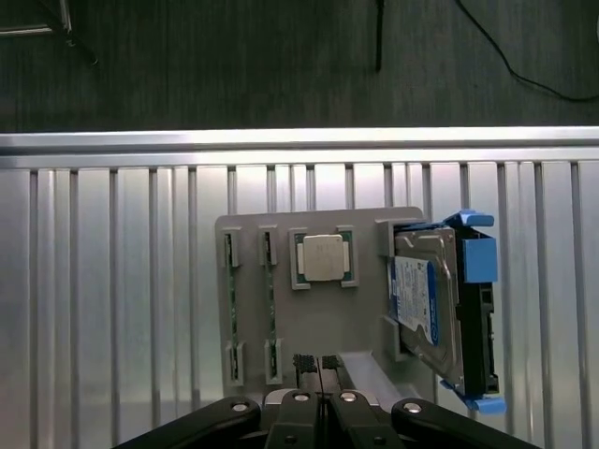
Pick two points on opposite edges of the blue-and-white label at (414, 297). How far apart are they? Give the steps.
Physical span ≈ 5.7 cm
Opposite edges: (413, 258), (416, 331)
Apparent span = √((416 − 413)² + (331 − 258)²) = 73 px
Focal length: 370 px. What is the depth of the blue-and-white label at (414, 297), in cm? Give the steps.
Depth = focal length × physical span / apparent span = 370 × 5.7 / 73 = 28.9 cm
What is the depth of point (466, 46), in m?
1.272
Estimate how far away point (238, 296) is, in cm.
36.1
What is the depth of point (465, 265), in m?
0.217
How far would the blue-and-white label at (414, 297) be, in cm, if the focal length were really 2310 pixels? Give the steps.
Depth = focal length × physical span / apparent span = 2310 × 5.7 / 73 = 180.4 cm
